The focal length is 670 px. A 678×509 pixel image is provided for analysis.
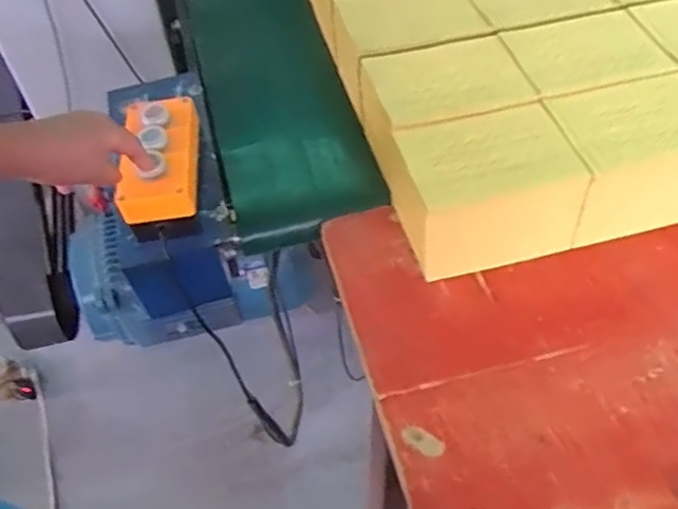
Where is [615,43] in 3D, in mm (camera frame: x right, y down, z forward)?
(305, -233, 736)

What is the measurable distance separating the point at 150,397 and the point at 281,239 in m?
0.89

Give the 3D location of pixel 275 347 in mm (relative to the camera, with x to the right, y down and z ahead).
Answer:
(-147, 215, 1533)

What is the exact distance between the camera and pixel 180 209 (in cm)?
66.3

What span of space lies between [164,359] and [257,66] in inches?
31.21

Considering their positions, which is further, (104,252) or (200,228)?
(104,252)

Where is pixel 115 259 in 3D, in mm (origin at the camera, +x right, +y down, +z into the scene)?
(-417, 9, 1245)

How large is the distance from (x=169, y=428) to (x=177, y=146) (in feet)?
3.09

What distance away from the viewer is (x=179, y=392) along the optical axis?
1.49 m

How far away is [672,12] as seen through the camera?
76.6 centimetres

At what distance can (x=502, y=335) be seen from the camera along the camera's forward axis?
630 mm

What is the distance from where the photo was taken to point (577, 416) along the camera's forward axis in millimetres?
580

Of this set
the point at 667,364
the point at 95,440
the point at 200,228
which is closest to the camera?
the point at 667,364

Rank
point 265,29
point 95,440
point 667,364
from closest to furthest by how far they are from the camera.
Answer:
point 667,364
point 265,29
point 95,440

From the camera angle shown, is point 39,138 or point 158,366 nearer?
point 39,138

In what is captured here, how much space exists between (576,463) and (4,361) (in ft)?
4.57

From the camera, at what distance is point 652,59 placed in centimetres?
71.4

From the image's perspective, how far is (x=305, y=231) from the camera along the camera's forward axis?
74.7cm

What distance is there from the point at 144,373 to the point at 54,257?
34.0 centimetres

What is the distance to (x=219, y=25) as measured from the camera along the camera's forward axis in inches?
38.68

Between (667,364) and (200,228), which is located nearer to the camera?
(667,364)

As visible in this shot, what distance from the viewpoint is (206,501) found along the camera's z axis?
1358 mm

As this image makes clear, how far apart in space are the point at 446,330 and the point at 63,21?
836mm
